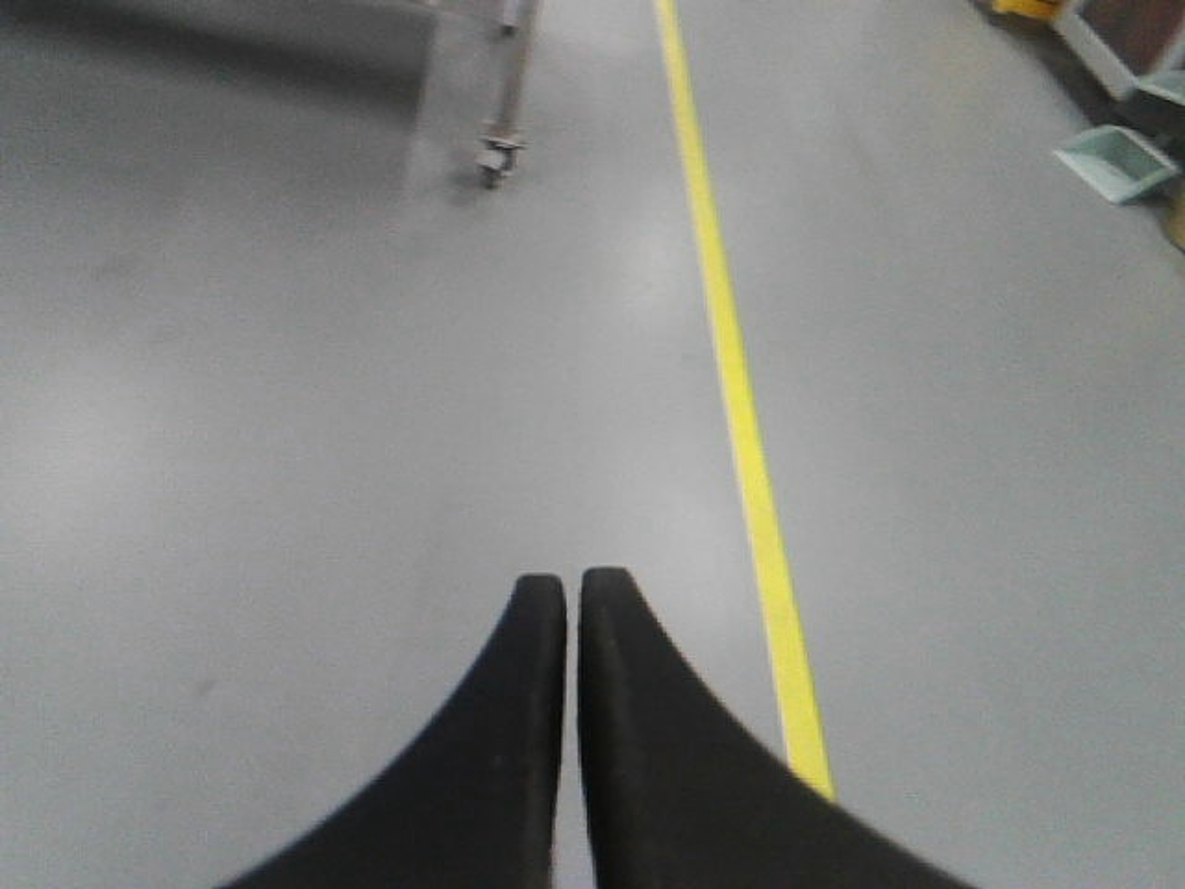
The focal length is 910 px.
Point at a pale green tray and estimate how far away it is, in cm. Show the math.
Pixel: (1117, 160)
Edge pixels: (1080, 134), (1155, 192)
Apparent size = √((1155 − 1080)² + (192 − 134)²) = 95 px
Physical size ≈ 28.2 cm
Depth = focal length × physical size / apparent size = 910 × 28.2 / 95 = 270.1 cm
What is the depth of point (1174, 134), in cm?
273.4
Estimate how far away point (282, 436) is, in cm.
137.2
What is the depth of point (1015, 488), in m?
1.71
